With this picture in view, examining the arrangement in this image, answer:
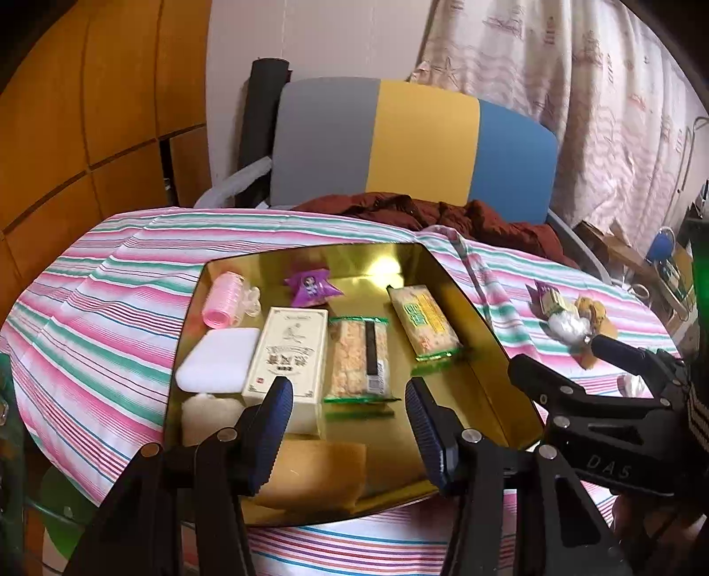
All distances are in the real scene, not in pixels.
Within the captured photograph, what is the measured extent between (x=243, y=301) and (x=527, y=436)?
30.9cm

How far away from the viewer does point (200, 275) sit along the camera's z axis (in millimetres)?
269

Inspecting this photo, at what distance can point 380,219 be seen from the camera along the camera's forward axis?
67.1cm

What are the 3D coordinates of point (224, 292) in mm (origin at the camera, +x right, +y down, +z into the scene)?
(-136, -19, 278)

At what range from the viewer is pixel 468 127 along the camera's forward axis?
2.454 feet

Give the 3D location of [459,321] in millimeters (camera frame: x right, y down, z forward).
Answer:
(119, 12, 276)

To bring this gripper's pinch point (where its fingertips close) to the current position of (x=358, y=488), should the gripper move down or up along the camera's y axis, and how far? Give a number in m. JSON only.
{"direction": "down", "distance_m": 0.067}

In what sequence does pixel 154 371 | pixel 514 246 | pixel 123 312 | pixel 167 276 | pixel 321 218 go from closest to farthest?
pixel 154 371 < pixel 123 312 < pixel 167 276 < pixel 321 218 < pixel 514 246

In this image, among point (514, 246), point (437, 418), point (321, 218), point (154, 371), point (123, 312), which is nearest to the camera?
point (437, 418)

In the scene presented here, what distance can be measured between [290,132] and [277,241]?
2.332 feet

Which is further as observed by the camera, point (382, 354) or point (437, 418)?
point (382, 354)

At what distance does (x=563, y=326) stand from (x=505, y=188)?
771mm

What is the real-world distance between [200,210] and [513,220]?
105.3 cm

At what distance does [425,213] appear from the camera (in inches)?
32.67

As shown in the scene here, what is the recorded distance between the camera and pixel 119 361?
0.760 ft

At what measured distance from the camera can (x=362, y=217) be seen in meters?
0.678

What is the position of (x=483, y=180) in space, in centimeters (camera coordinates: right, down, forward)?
(49.6, -47.5, 83.4)

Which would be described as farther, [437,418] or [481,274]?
[481,274]

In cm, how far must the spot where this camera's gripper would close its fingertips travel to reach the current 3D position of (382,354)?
11.7

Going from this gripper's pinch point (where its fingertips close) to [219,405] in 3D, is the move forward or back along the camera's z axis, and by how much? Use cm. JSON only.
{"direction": "forward", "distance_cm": 4.1}

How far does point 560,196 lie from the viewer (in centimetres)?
82.0

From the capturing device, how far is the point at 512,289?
1.265ft

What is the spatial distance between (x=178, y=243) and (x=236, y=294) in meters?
0.252

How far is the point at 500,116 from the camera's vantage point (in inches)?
27.95

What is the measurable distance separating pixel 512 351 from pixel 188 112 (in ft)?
4.856

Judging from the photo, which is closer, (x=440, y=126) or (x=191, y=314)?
(x=191, y=314)

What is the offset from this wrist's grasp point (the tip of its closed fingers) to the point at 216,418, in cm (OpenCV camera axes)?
(-9.1, 4.0, 3.3)
